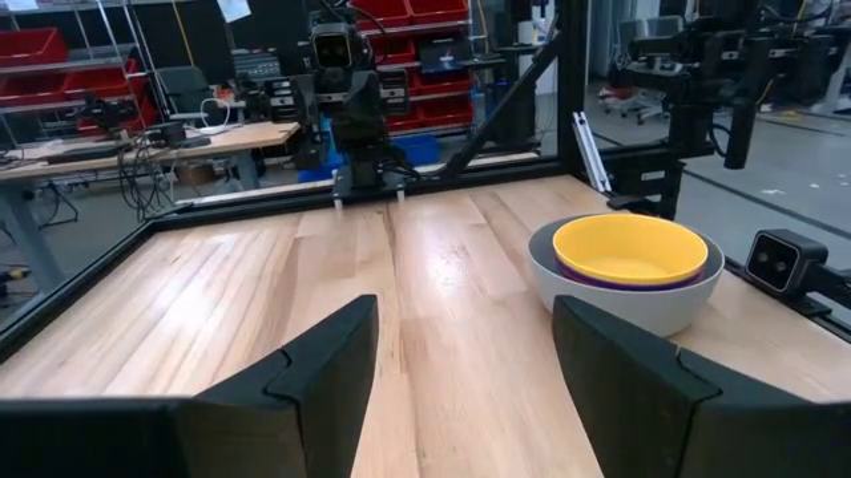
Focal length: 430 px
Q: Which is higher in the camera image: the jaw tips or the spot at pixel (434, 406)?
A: The jaw tips
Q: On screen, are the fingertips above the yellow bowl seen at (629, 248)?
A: No
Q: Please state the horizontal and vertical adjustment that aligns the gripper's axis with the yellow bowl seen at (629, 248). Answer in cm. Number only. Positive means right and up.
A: 17.5, -8.6
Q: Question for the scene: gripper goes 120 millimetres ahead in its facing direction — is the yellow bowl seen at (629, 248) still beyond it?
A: Yes
